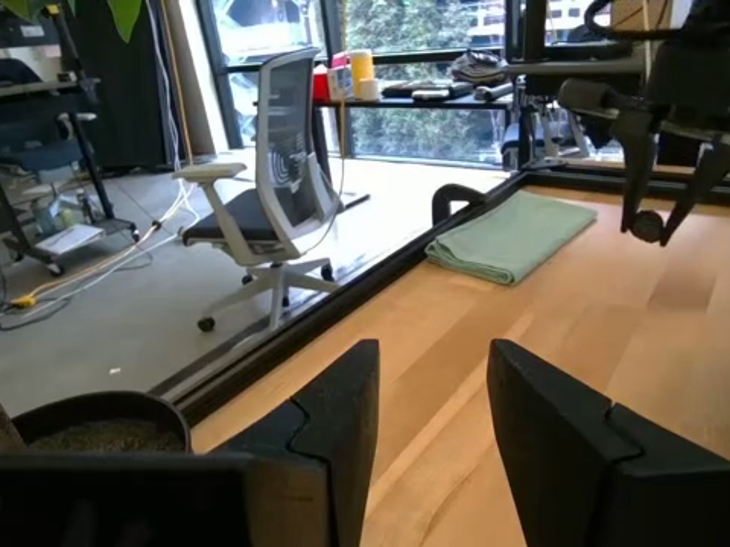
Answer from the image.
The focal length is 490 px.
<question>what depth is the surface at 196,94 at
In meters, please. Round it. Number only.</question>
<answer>4.32</answer>
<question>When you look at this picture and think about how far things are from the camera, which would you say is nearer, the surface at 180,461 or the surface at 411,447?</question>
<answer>surface at 180,461</answer>
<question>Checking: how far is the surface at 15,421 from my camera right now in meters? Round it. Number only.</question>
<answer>0.25</answer>
